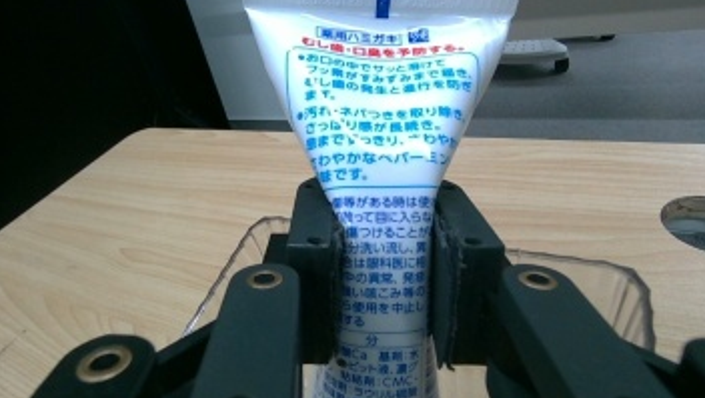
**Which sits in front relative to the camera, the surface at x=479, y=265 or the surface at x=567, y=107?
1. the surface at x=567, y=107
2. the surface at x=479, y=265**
2

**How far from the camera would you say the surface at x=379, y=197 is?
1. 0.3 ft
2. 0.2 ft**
1

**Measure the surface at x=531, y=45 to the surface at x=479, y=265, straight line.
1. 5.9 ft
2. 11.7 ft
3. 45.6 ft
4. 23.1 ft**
1

